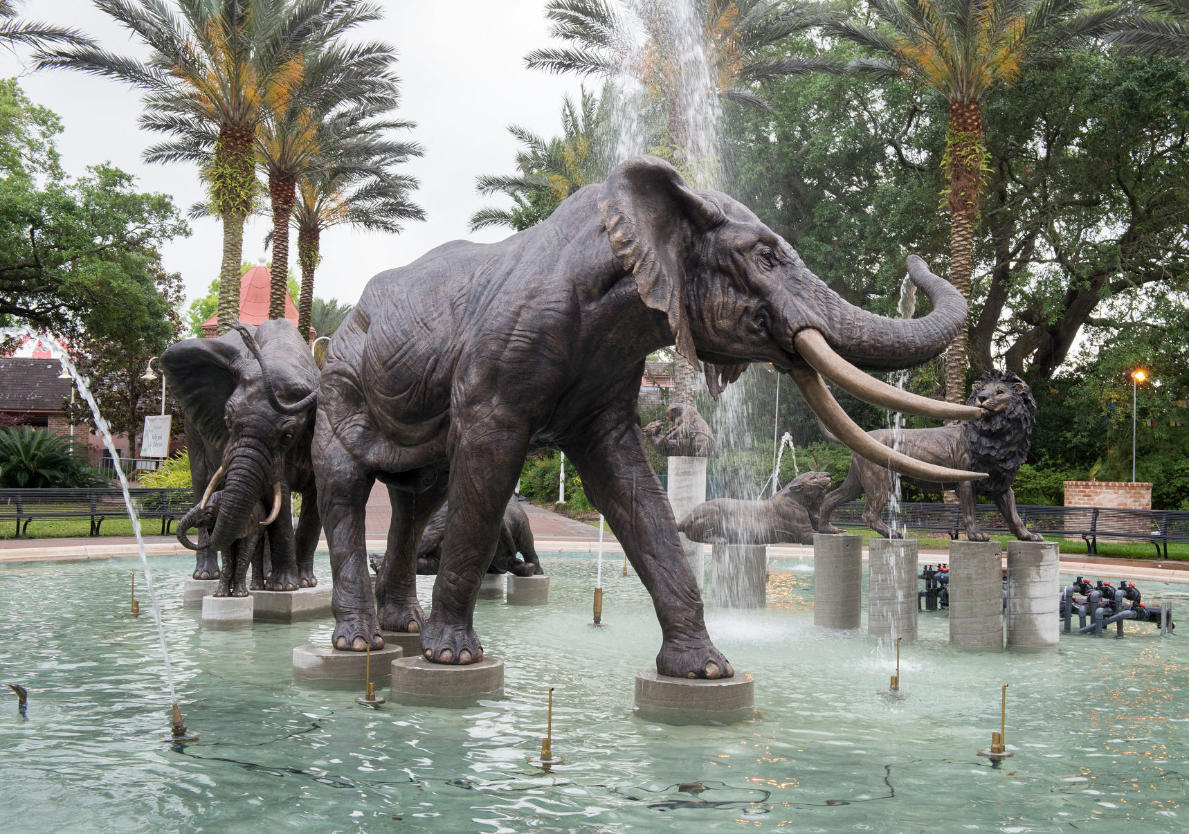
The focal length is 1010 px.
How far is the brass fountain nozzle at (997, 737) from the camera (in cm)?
418.8
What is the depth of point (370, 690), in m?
5.059
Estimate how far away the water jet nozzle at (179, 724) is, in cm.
427.3
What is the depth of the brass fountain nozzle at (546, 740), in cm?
392.8
